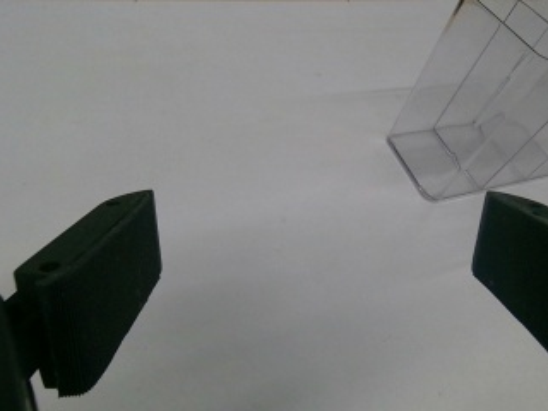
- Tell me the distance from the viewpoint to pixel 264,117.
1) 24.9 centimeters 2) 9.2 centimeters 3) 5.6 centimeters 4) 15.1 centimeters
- 1
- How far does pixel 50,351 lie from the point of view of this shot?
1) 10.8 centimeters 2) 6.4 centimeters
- 2
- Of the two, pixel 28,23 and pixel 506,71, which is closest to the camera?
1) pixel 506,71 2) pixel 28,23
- 1
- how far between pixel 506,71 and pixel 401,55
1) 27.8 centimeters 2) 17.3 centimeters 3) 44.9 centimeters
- 2
